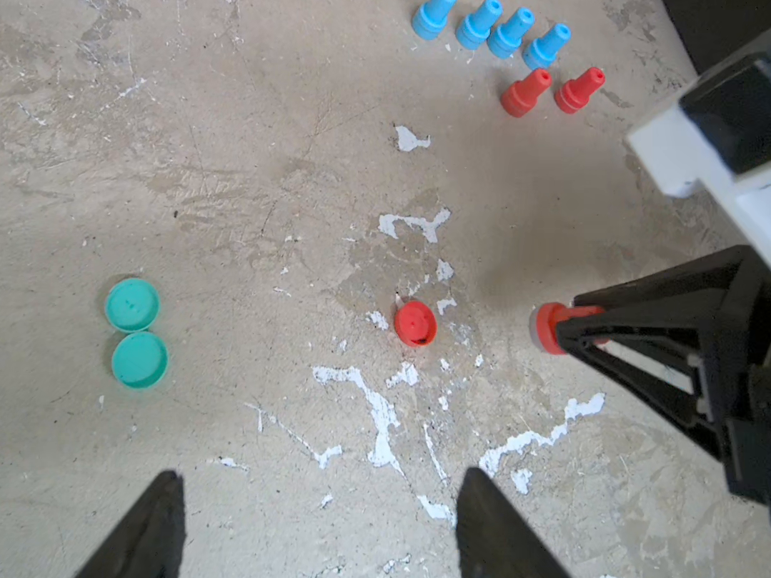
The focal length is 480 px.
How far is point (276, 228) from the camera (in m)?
0.298
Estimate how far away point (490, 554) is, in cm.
7.8
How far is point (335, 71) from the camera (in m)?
0.364
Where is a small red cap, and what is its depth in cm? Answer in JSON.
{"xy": [415, 324], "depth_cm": 30.5}
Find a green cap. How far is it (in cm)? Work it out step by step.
Location: (139, 356)
Opposite edges: (121, 341), (160, 380)
Span in pixels = √((160 − 121)² + (380 − 341)²) = 55 px
Actual span ≈ 2.6 cm
Depth = focal length × actual span / span in pixels = 480 × 2.6 / 55 = 22.7 cm
